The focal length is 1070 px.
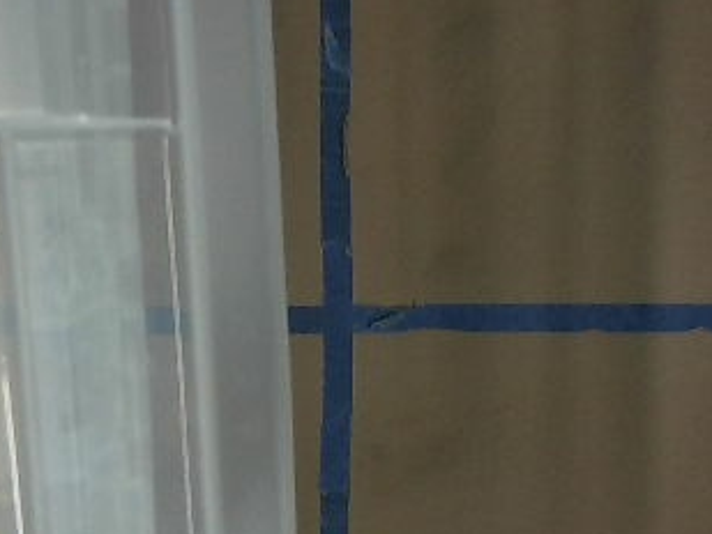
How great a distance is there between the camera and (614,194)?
0.35 meters

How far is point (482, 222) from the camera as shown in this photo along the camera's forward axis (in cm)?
35.4

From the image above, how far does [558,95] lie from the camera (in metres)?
0.34

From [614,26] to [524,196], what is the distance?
0.06 metres

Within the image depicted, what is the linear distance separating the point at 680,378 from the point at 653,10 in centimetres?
12.5

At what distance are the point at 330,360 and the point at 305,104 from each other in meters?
0.09

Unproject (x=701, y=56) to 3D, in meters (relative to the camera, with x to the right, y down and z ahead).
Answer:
(0.111, -0.068, 0.344)

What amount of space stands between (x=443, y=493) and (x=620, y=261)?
102mm

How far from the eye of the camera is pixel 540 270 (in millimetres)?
359

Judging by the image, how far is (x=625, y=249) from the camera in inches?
14.11

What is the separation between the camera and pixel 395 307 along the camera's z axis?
1.183 feet

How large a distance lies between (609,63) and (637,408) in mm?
119

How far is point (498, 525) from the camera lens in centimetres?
38.1

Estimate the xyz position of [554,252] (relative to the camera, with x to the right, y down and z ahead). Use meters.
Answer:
(0.066, -0.005, 0.358)

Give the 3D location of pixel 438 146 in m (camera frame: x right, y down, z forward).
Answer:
(0.027, -0.040, 0.348)

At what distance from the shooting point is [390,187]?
351 millimetres

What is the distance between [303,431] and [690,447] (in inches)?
5.30

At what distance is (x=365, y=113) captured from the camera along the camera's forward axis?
345 millimetres
